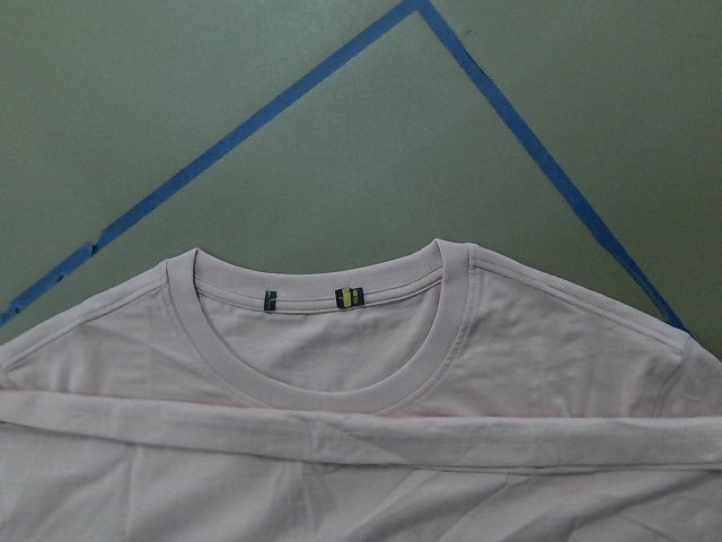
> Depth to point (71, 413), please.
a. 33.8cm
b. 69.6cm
a. 33.8cm
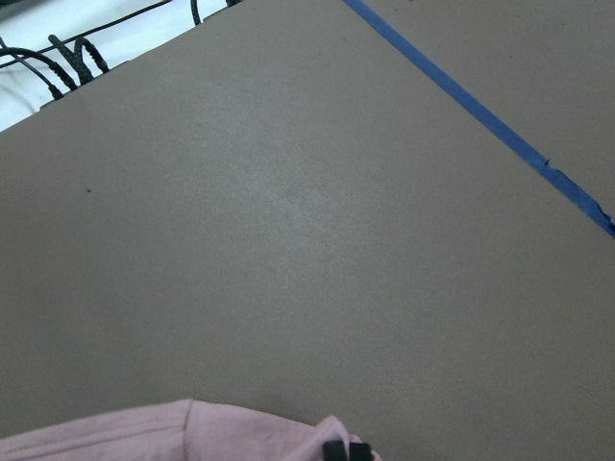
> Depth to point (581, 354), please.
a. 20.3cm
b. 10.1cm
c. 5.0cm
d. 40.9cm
a. 20.3cm
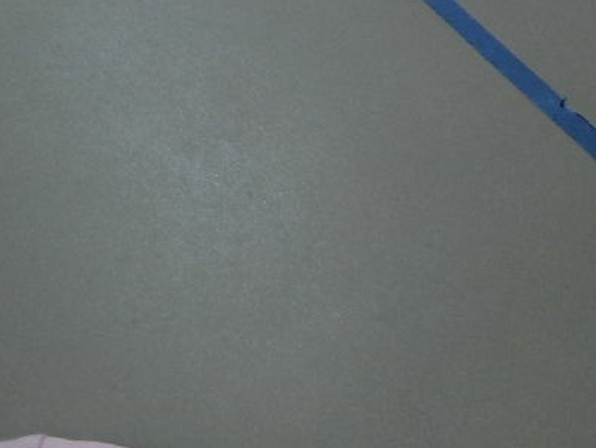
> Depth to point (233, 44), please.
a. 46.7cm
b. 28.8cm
b. 28.8cm
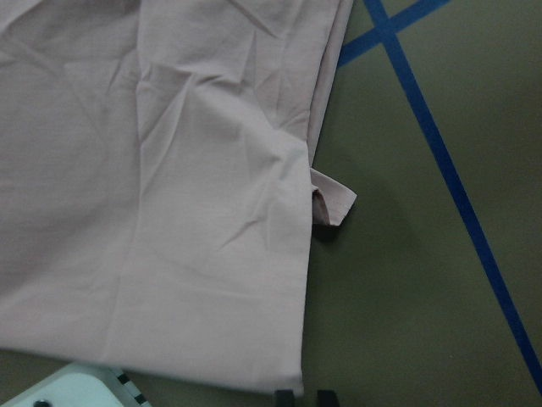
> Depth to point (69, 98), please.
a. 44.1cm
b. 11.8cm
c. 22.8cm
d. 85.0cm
c. 22.8cm
